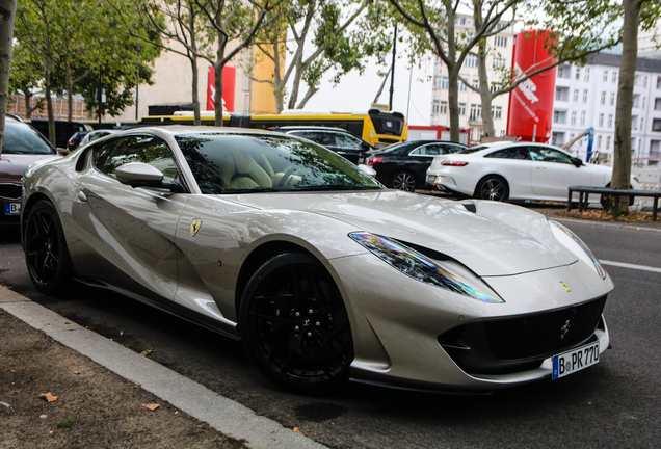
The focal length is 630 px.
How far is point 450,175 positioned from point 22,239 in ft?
35.2

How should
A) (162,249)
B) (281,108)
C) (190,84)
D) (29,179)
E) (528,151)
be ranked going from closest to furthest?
(162,249) < (29,179) < (528,151) < (281,108) < (190,84)

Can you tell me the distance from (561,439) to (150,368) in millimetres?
1930

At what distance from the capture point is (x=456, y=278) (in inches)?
104

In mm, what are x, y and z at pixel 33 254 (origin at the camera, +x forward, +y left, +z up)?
(4820, 2282, -228)

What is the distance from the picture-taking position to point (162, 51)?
2205 inches

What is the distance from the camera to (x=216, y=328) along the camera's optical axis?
3.26m

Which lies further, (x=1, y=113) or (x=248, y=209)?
(x=1, y=113)

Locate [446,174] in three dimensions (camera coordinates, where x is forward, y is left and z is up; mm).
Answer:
(14367, -2656, 1155)

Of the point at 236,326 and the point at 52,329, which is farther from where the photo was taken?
the point at 52,329

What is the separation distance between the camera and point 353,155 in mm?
19750

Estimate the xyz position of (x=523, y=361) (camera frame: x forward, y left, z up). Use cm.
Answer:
(261, -80, -57)

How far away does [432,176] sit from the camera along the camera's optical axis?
48.4 feet

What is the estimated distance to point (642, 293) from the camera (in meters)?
5.31

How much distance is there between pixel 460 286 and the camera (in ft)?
8.49

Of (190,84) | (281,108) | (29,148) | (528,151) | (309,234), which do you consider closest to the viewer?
(309,234)

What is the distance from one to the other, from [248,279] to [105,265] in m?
1.43

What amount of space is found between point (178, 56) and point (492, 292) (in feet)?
200

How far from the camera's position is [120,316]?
4250 mm

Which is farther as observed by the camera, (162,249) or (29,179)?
(29,179)

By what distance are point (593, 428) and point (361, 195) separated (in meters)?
1.74

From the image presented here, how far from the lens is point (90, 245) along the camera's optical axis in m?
4.16

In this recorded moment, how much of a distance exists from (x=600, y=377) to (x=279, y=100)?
3167 centimetres
